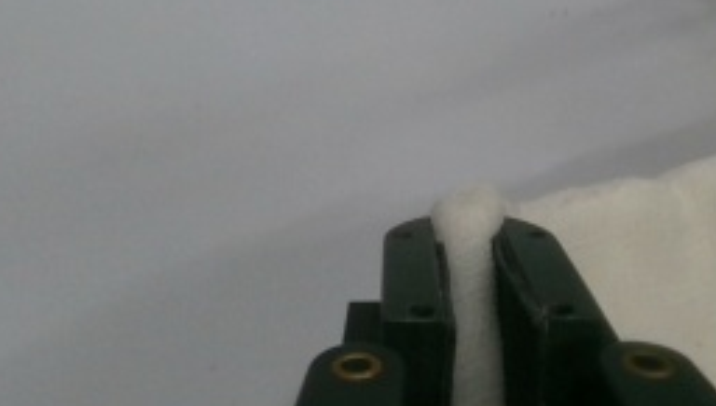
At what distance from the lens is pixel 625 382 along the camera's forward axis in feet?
0.206

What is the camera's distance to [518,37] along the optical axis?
0.204 m

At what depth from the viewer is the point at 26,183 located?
0.475ft

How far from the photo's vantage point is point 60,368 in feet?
0.401

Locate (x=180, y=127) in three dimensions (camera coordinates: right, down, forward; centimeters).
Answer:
(-4.5, -1.9, 16.1)

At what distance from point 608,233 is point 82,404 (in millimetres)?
109

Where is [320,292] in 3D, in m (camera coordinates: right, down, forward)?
(-0.008, 0.021, 0.140)

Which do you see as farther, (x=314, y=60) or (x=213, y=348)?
(x=314, y=60)

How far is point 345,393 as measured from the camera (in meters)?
0.065

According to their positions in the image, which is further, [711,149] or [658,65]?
[658,65]

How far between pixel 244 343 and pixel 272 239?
27 mm

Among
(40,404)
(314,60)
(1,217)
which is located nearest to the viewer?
(40,404)

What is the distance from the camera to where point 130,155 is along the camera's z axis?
154 mm

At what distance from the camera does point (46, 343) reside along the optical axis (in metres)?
0.125

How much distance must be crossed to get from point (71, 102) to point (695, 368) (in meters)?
0.152

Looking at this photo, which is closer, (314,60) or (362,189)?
(362,189)

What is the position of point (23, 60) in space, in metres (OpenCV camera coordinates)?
(-0.086, -0.037, 0.166)

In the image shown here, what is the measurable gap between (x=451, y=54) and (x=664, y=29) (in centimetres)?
9.0

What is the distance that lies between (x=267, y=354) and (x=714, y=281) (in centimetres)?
9.6

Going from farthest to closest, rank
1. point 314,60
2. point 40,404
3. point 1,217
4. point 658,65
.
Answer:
point 658,65
point 314,60
point 1,217
point 40,404

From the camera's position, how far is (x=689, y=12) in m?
0.230

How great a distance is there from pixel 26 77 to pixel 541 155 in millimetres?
140

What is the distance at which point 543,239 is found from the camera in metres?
0.094
